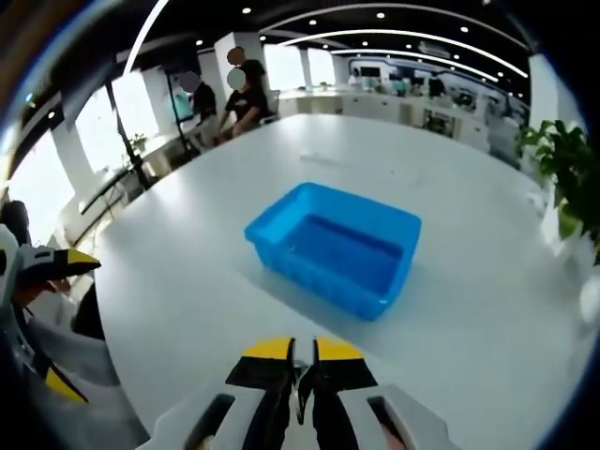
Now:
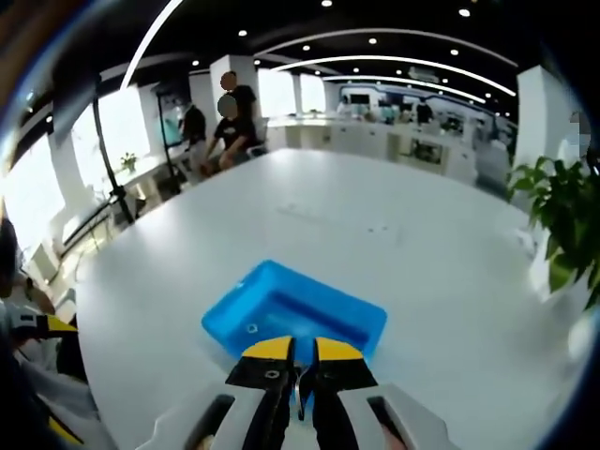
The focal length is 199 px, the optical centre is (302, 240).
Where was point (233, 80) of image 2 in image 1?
[241, 54]
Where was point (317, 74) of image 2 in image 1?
[325, 48]
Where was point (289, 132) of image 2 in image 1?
[300, 104]
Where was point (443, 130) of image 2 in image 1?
[456, 105]
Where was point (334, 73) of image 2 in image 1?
[342, 47]
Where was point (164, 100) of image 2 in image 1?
[173, 77]
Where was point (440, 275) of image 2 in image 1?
[458, 211]
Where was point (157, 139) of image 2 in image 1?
[167, 116]
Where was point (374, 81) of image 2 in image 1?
[384, 54]
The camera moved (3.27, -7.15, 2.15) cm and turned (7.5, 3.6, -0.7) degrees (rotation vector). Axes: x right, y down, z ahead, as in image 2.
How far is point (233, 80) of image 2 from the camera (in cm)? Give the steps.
Same point in image 1: (241, 54)
Lens distortion: too large to triangulate
Depth by eye ≈ 159.5 cm
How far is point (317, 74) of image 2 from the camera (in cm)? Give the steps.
Same point in image 1: (325, 48)
Lens distortion: too large to triangulate
Depth by eye ≈ 408.8 cm
